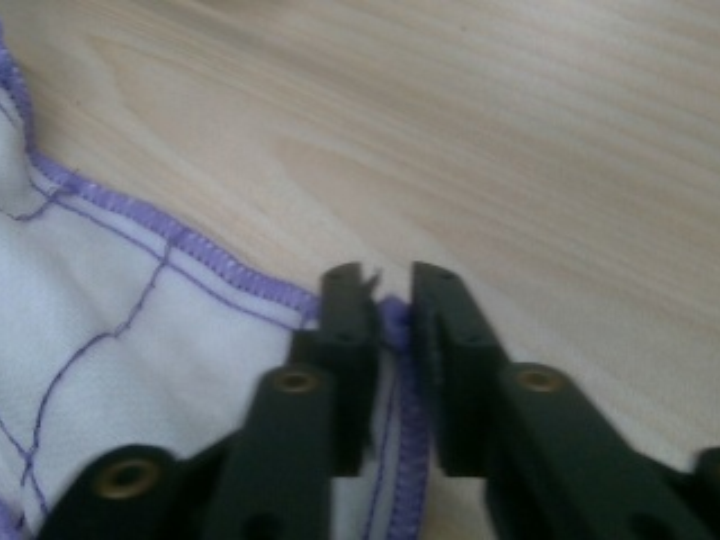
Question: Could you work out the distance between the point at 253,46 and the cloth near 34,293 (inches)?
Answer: Just about 4.2 in.

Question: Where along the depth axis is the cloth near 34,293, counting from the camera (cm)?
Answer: Its depth is about 10.6 cm.

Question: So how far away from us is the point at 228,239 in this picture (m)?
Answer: Its depth is about 0.140 m.

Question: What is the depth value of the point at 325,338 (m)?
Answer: It's 0.076 m away.

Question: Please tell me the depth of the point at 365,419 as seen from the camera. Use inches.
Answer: Depth: 2.9 in.

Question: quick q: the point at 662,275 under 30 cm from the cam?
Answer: Yep.

